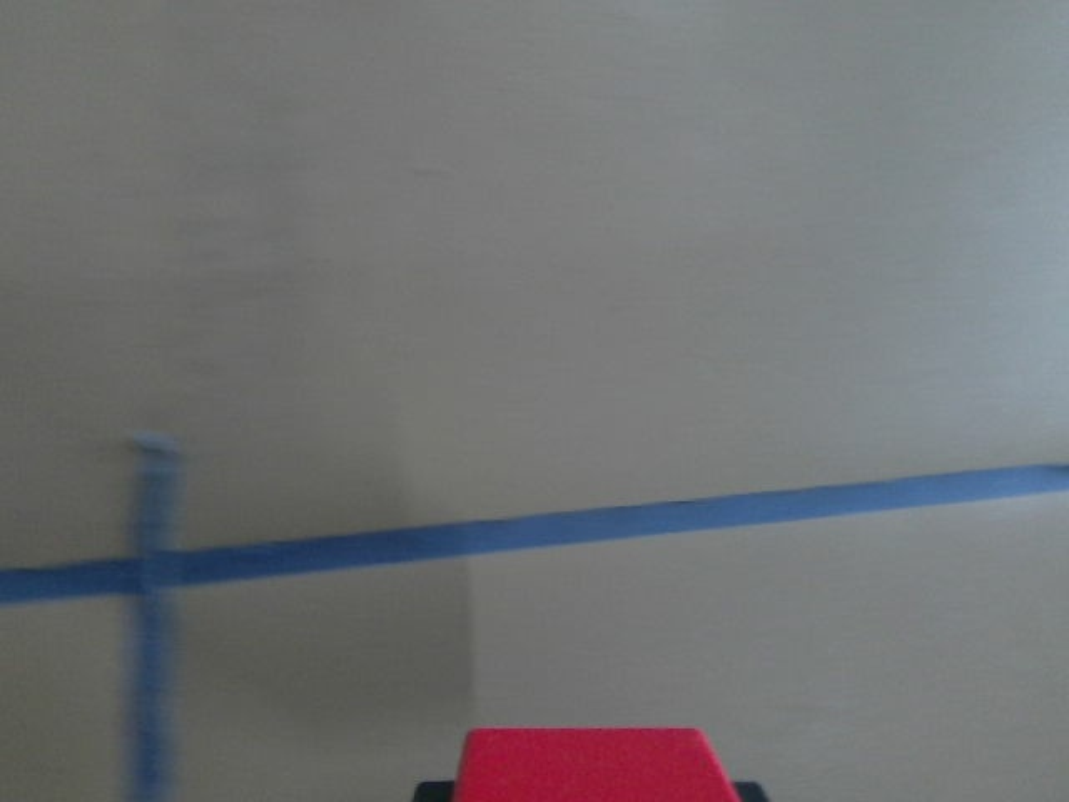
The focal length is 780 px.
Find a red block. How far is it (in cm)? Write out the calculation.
Location: (506, 764)
Opposite edges: (461, 765), (720, 765)
Size in pixels = 720 - 461 = 259 px
Physical size ≈ 4.8 cm
Distance = focal length × physical size / size in pixels = 780 × 4.8 / 259 = 14.5 cm
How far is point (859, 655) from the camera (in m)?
0.245
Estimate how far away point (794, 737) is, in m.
0.239
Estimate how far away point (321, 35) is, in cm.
23.2
